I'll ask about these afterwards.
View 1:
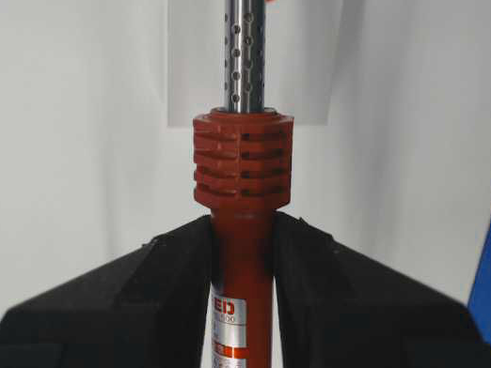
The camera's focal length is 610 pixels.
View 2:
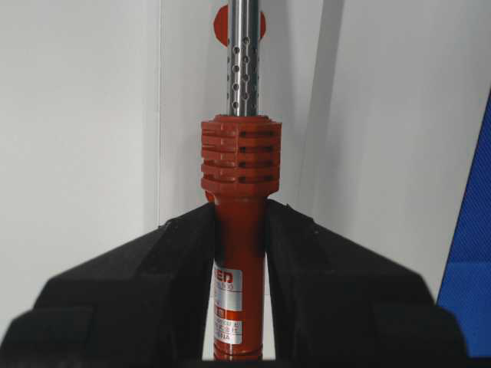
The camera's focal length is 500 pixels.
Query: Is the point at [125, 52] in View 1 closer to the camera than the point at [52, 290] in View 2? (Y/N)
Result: N
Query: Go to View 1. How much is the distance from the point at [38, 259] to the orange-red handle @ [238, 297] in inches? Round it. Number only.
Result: 5
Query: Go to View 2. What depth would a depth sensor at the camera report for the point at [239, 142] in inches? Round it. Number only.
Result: 6
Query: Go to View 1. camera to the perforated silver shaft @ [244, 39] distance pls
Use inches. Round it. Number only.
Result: 6
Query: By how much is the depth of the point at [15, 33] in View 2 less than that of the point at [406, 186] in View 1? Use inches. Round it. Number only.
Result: 3
